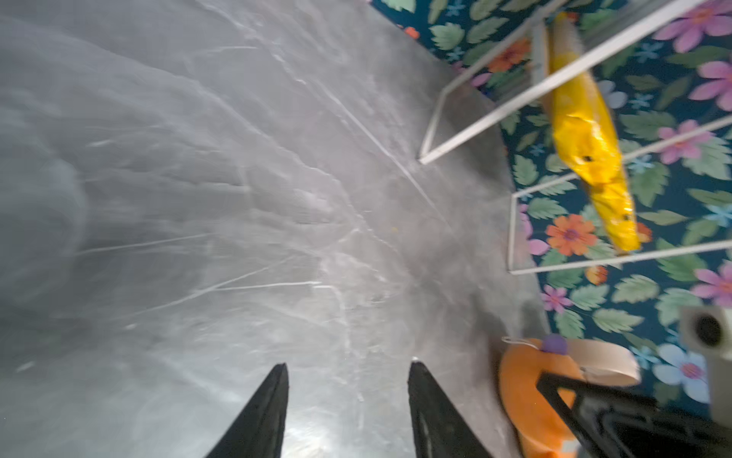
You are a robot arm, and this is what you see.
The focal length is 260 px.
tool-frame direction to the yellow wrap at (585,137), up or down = up
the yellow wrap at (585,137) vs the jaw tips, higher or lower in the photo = higher
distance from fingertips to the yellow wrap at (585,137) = 29 centimeters
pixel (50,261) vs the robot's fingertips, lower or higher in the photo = higher
